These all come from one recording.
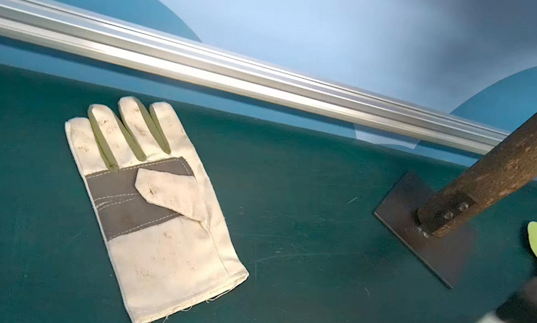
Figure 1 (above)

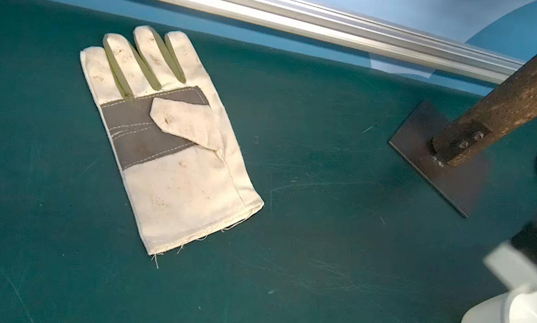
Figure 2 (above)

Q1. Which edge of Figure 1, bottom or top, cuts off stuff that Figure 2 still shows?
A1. Bottom

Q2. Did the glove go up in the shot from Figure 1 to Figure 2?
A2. Yes

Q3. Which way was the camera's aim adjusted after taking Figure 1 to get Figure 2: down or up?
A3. Down

